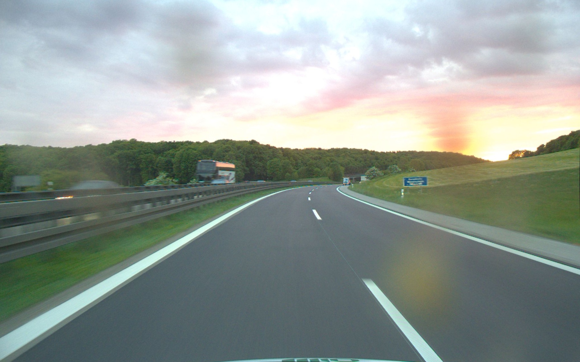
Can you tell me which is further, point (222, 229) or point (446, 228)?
point (446, 228)

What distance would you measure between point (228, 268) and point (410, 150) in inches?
1340

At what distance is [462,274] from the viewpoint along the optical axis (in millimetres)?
8083

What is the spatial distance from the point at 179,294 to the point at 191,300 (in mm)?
418

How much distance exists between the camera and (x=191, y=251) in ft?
33.2

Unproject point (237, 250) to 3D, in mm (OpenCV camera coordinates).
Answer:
(-1235, 1484, 10504)

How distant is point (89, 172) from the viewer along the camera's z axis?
163ft

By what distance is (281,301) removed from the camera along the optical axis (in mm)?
6067

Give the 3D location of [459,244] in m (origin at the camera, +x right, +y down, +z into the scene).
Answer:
(3.98, 1.52, 11.77)

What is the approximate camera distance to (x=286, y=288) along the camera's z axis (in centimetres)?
682

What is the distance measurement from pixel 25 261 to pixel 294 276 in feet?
13.9

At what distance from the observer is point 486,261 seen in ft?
30.2

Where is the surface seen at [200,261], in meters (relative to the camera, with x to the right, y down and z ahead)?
(-1.76, 1.47, 9.05)

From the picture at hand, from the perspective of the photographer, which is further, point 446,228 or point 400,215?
point 400,215

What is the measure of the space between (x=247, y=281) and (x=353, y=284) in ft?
5.21

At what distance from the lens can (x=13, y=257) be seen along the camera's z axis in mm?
6261

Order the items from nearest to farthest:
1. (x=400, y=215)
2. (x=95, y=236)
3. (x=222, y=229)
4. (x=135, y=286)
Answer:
(x=135, y=286)
(x=95, y=236)
(x=222, y=229)
(x=400, y=215)

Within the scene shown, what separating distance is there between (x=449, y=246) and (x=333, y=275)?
4523 millimetres

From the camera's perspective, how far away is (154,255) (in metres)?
9.58

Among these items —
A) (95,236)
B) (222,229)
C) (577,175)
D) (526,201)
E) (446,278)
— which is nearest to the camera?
(446,278)

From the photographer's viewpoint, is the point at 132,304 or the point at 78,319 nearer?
the point at 78,319

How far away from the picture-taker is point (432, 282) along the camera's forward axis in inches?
290

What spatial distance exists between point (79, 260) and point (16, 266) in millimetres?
1117
